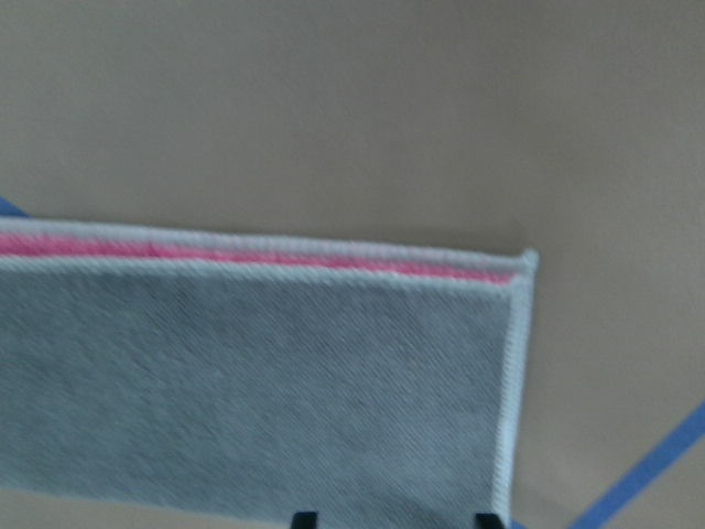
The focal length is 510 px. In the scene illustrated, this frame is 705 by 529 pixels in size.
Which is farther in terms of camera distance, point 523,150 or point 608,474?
point 608,474

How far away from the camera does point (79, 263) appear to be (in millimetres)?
206

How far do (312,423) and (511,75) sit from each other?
154 millimetres

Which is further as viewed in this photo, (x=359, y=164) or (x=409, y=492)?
(x=409, y=492)

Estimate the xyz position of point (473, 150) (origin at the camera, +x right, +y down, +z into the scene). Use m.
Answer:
(0.042, -0.039, 0.177)

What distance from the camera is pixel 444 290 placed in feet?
0.625

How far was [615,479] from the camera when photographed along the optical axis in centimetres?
21.0

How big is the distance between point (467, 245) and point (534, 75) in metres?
0.061

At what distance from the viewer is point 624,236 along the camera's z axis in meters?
0.179

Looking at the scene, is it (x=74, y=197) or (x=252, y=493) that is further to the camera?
(x=252, y=493)

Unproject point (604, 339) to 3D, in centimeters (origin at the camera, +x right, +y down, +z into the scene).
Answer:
(9.5, 2.9, 19.1)

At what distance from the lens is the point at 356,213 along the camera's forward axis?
0.618 feet

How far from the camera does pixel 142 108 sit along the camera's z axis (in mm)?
187

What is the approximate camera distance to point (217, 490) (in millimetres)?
231

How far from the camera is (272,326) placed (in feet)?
0.660

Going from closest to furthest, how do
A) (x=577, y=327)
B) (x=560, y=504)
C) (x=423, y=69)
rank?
(x=423, y=69) → (x=577, y=327) → (x=560, y=504)

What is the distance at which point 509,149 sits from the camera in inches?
6.89

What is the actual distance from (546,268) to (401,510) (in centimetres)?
12.5

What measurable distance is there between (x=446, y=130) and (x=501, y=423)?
0.119 m

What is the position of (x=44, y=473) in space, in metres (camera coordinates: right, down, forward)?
(-0.147, 0.101, 0.242)

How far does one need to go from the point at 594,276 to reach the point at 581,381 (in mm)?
44

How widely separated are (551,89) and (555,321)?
0.083 meters

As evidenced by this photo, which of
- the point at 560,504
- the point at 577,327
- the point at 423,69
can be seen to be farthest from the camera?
the point at 560,504
